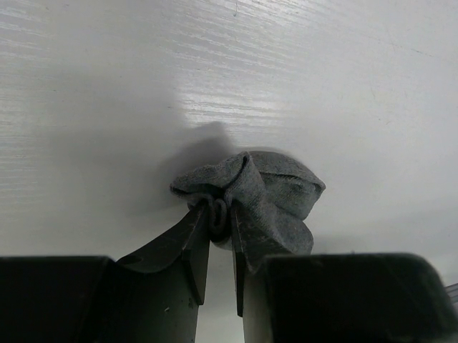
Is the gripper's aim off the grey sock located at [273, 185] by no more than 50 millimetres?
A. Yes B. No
A

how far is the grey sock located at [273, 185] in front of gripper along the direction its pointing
0.012 metres

